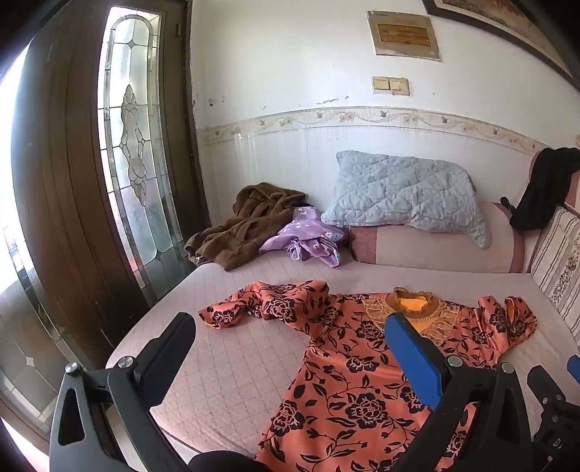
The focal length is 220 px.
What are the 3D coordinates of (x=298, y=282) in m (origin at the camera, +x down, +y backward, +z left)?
(0.101, -0.685, -0.028)

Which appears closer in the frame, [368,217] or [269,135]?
[368,217]

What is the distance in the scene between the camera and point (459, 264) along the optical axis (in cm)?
65.1

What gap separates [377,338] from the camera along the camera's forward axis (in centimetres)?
44.6

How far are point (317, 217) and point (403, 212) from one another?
332mm

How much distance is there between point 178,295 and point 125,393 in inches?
27.17

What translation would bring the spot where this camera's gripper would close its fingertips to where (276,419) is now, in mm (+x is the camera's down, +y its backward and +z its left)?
(247, -161, 21)

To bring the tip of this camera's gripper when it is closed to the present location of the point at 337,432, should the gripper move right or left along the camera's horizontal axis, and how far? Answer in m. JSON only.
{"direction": "right", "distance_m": 0.079}

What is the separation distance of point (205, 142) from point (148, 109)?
427mm

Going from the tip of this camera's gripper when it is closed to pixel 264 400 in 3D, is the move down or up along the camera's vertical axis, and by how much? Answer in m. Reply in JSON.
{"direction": "down", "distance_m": 0.238}

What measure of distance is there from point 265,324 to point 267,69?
115.8cm

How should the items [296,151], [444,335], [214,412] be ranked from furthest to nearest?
[296,151], [444,335], [214,412]

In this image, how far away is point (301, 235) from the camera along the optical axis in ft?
2.464

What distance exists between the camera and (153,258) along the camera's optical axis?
36.60 inches

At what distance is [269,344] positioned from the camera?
466 millimetres

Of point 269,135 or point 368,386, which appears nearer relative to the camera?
point 368,386

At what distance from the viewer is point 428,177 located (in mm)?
688

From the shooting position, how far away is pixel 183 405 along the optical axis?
31.6 cm

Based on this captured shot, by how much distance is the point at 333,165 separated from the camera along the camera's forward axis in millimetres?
992

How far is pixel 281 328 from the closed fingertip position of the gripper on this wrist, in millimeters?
411

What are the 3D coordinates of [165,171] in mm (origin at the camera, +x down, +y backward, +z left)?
(-385, -938, 614)

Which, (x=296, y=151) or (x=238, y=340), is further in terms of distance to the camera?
(x=296, y=151)

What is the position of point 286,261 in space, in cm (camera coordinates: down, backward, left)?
(4.4, -78.8, 0.7)

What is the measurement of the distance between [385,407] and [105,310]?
0.980 m

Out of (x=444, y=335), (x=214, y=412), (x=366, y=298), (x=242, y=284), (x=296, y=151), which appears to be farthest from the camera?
(x=296, y=151)

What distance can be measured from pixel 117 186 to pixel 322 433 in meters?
1.047

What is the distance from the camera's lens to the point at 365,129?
0.863 metres
